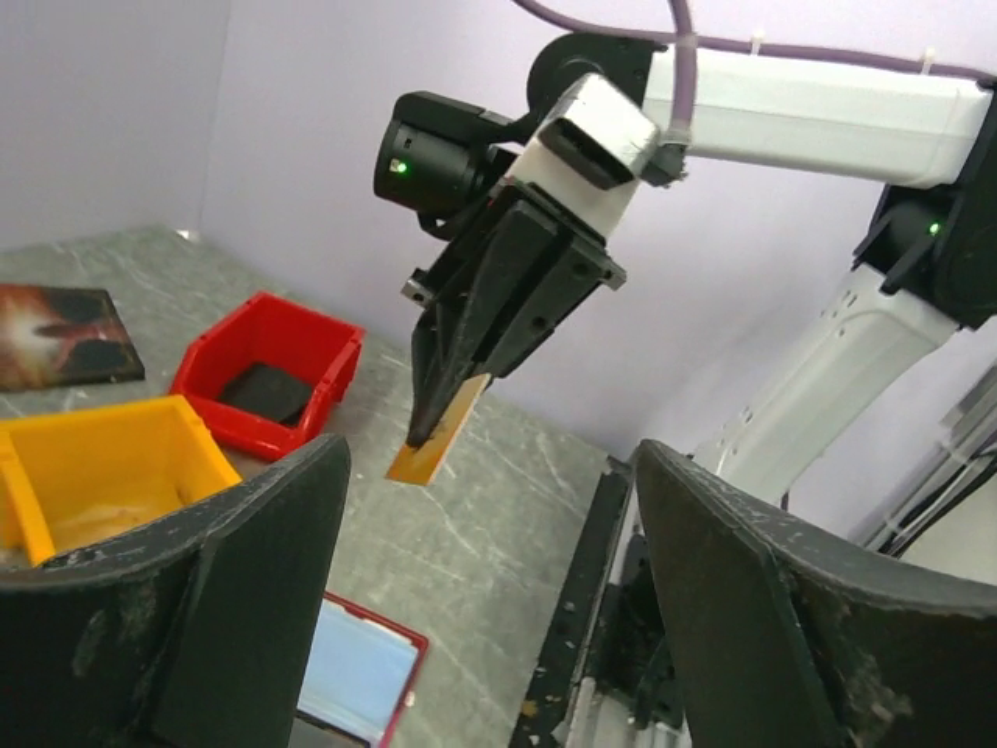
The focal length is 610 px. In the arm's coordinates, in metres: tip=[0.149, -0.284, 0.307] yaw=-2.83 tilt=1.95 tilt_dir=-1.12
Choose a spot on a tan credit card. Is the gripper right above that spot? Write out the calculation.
Tan credit card: at (418, 463)
Where the gripper would land: below the picture
Error right in the picture: about -0.012 m
Error up in the picture: about 0.115 m
Picture right, in the arm's axes = (cos(yaw), sin(yaw)) = (cos(-2.83), sin(-2.83)) = (-0.952, -0.307)
Picture up, in the arm's axes = (-sin(yaw), cos(yaw)) = (0.307, -0.952)
Move = error right * picture right + error up * picture up = -0.012 * (-0.952, -0.307) + 0.115 * (0.307, -0.952) = (0.047, -0.106) m
New position = tip + move = (0.149, -0.284) + (0.047, -0.106) = (0.196, -0.390) m
Length of the move = sqrt(0.047^2 + (-0.106)^2) = 0.116 m
Lined up (within 0.02 m)? 0.116 >= 0.02, so no
